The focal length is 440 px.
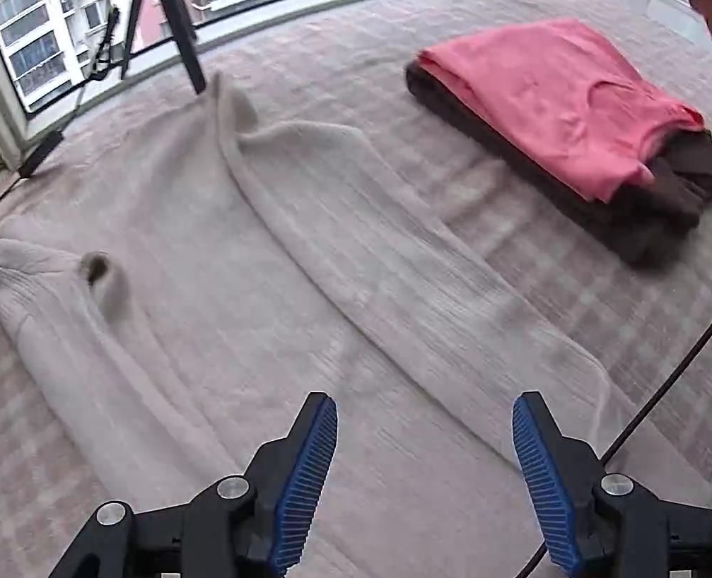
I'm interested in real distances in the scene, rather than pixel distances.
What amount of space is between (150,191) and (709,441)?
43.2cm

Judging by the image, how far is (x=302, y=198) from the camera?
0.313 meters

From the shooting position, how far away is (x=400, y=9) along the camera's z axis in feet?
1.736

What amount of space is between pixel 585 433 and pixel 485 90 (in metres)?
0.265

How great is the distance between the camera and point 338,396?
229 millimetres

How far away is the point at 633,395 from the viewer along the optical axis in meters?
0.220

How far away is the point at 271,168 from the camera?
33.1 cm

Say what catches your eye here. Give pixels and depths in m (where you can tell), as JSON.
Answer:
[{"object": "folded brown garment", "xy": [659, 212], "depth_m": 0.268}, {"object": "checked blanket", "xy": [574, 261], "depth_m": 0.276}, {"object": "cream sweater", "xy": [263, 261], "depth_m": 0.275}, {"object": "folded pink garment", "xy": [546, 99], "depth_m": 0.308}, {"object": "black cable", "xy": [700, 345]}]

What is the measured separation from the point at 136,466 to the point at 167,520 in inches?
5.81

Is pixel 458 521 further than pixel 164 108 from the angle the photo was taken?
No

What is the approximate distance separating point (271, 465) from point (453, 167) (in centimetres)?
29.3

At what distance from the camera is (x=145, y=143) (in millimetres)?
354

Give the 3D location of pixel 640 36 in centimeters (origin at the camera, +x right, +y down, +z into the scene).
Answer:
(46.9, -44.4, 53.9)

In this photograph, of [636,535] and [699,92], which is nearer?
[636,535]

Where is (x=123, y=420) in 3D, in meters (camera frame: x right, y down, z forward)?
(-0.127, 0.069, 0.202)

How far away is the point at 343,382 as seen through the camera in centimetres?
23.5

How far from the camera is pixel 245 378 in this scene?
0.746 ft
